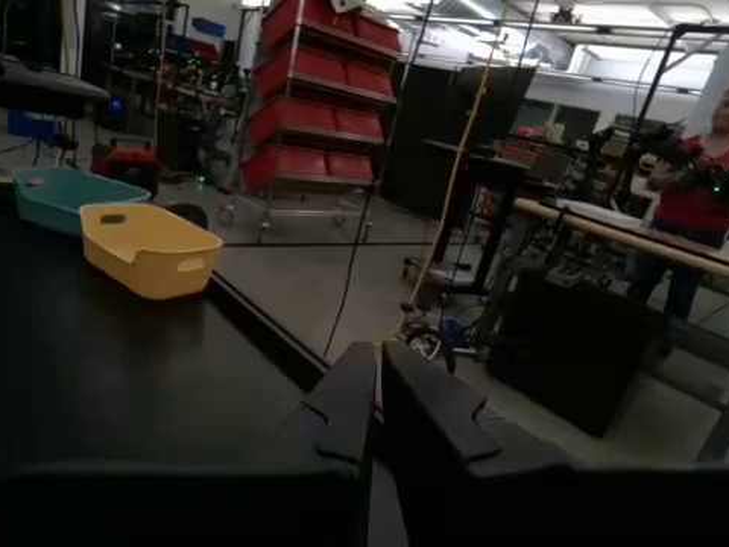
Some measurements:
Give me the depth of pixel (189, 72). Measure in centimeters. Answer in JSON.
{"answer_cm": 450}
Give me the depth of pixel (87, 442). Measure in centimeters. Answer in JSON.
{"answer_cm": 30}
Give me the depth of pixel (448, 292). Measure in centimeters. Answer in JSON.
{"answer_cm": 343}
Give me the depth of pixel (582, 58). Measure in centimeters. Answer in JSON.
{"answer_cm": 446}
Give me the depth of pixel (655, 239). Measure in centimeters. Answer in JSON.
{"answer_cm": 239}
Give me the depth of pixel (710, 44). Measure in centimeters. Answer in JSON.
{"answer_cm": 312}
